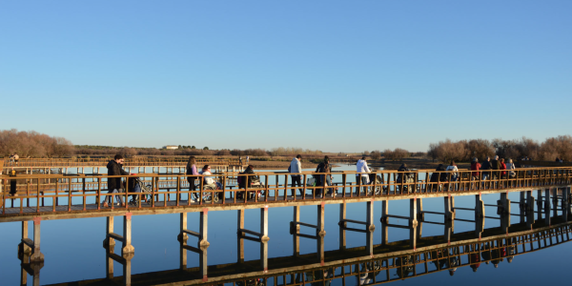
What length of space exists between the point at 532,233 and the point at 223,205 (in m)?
17.3

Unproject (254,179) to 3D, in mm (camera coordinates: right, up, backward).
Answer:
(-1340, -1539, -19609)

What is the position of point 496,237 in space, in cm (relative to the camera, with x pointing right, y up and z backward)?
(1041, -470, -2316)

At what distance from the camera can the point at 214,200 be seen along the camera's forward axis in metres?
17.3

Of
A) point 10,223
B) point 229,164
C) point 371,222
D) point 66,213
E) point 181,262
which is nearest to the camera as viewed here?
point 66,213

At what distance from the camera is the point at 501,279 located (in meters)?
16.5

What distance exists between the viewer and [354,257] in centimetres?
1875

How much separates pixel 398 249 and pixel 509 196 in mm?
28276

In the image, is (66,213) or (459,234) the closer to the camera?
(66,213)

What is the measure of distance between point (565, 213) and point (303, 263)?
2144 cm

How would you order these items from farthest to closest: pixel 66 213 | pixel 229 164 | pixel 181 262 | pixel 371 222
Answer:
pixel 229 164
pixel 371 222
pixel 181 262
pixel 66 213

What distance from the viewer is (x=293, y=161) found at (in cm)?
1977

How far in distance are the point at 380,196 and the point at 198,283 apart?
32.2 feet

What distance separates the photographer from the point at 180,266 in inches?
670

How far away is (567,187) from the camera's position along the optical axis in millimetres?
31656

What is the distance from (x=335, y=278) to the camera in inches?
633

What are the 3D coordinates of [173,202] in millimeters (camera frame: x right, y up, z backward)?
(-4317, -2296, -18016)

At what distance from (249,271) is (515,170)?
60.0ft

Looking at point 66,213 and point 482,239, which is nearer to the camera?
point 66,213

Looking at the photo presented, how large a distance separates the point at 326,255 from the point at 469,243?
24.3 ft

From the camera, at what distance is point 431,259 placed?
19.0 meters

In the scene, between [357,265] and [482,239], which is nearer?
[357,265]

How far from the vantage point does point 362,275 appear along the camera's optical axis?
54.7 ft
